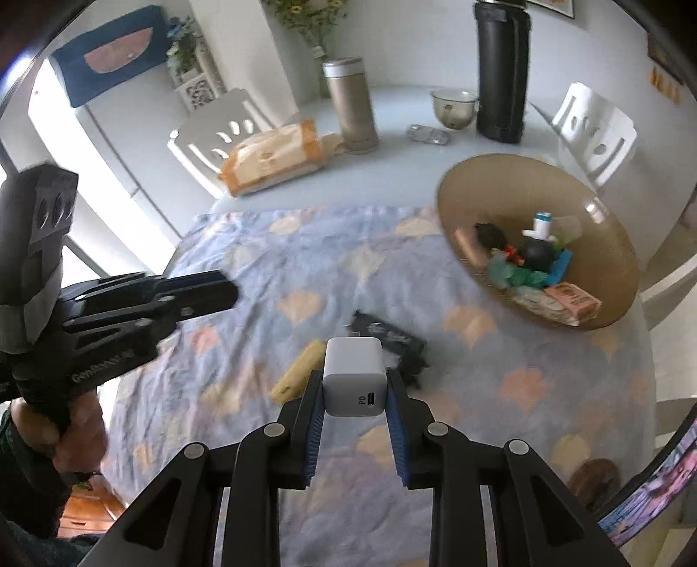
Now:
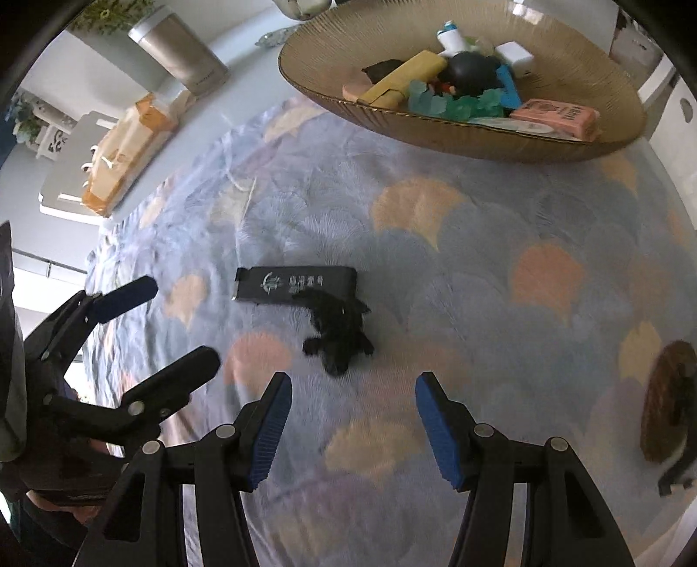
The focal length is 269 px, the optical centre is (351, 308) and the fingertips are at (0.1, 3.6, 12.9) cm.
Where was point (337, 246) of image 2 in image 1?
[420, 326]
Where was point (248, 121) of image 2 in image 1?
[387, 206]
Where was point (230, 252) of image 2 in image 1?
[349, 294]
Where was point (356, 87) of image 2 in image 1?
[467, 232]
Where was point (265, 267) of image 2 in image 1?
[374, 317]
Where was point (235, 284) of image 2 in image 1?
[352, 318]
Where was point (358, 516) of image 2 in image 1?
[360, 488]
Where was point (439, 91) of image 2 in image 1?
[512, 260]
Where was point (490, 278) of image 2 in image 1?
[493, 376]
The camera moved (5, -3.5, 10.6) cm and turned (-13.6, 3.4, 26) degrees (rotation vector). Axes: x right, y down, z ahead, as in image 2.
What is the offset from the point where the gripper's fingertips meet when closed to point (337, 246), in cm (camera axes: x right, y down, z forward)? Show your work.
Match in image 1: (420, 326)
Lens distortion: small
Without the rotation = (420, 326) rotated by (13.6, -3.4, -26) degrees = (392, 235)
Shift in x = 392 − 337 = 55 px
Pixels from centre = 392 − 351 = 41 px
Depth = (focal length × move right − pixels from centre × move ahead) / shift = (269 × 5 − 41 × 10.6) / 55 = (1345 − 434.6) / 55 = 910.4 / 55 = 16.6 cm
Right of the camera = (x − centre x) × depth / focal length = (337 − 351) × 16.6 / 269 = -0.9 cm
Down from the camera = (y − centre y) × depth / focal length = (246 − 308) × 16.6 / 269 = -3.8 cm
From the fingertips = (right, down, depth) − fingertips = (-0.9, -3.8, 16.6) − (0.1, 3.6, 12.9) = (-1.0, -7.4, 3.7) cm
Between the fingers? no
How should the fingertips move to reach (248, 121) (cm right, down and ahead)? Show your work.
Match in image 1: (387, 206)
Lens distortion: too large to triangulate
Depth ≈ 21.1 cm
Right of the camera ≈ -10.5 cm
Down from the camera ≈ -19.2 cm
From the fingertips = (right, down, depth) − fingertips = (-10.5, -19.2, 21.1) − (0.1, 3.6, 12.9) = (-10.6, -22.8, 8.2) cm
Between the fingers? no
